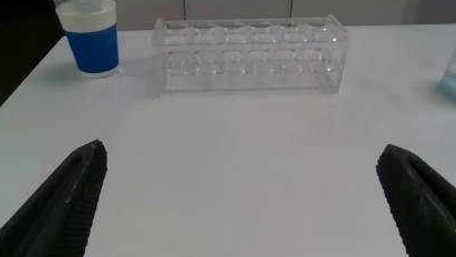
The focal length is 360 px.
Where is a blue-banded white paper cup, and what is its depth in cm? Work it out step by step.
Position in the image: (90, 28)
Endpoints: (86, 13), (90, 76)
Apparent size = √((90 − 86)² + (76 − 13)²) = 63 px
Real size ≈ 8.5 cm
Distance from the camera = focal length × real size ÷ apparent size = 360 × 8.5 ÷ 63 = 48.6 cm
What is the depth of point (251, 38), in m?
0.441
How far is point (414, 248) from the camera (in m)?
0.098
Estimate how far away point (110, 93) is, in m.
0.472
